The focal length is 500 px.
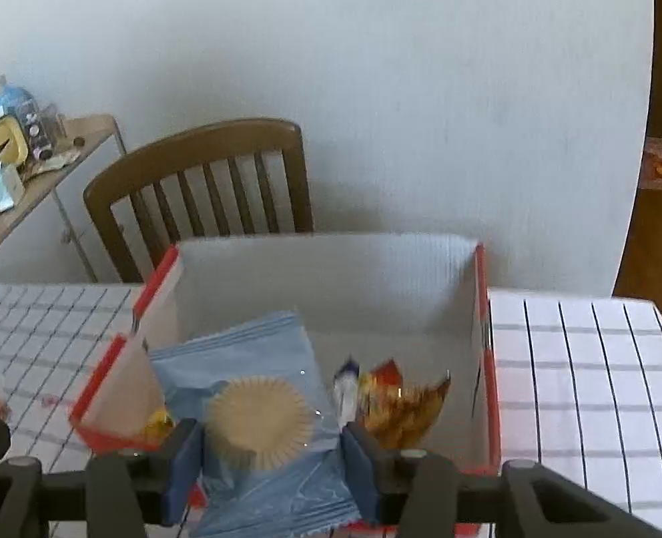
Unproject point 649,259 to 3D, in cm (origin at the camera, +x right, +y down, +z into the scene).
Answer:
(130.1, -6.8, 172.2)

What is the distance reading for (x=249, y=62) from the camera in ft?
3.365

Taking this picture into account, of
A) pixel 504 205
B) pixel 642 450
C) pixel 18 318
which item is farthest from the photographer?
pixel 504 205

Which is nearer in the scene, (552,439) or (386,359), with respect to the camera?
(552,439)

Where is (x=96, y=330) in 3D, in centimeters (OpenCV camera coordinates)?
(-27.5, 6.9, 53.5)

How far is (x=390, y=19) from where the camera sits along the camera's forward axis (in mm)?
938

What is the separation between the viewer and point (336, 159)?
115.3 centimetres

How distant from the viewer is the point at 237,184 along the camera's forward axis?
3.391 feet

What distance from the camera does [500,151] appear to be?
1.085m

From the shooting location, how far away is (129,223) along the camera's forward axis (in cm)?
98.4

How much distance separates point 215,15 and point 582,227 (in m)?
1.014

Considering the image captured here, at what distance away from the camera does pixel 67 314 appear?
22.23 inches

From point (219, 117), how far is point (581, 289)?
106.6cm

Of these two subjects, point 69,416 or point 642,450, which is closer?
point 69,416

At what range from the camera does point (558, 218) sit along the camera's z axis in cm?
116.7

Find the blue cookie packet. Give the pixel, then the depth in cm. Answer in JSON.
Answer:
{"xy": [256, 415], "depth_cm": 13.7}

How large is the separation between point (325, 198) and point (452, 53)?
1.548 ft

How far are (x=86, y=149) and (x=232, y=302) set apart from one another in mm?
766
